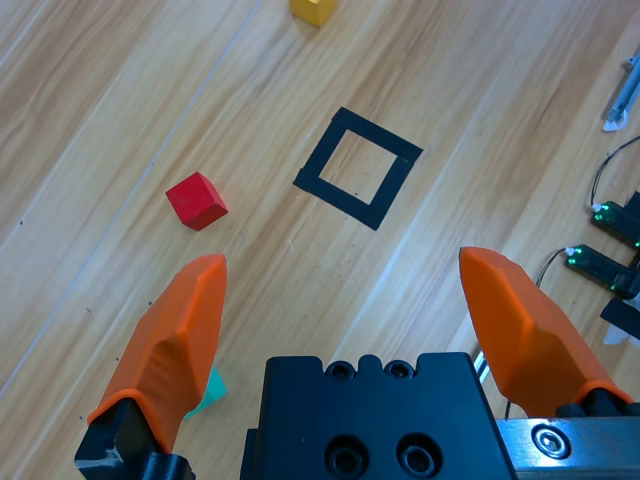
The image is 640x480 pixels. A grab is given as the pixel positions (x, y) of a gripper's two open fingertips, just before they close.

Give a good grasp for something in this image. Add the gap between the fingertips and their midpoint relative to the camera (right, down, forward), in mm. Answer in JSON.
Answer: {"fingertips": [[177, 220], [227, 188]], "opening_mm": 63, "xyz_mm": [-125, -41, 420]}

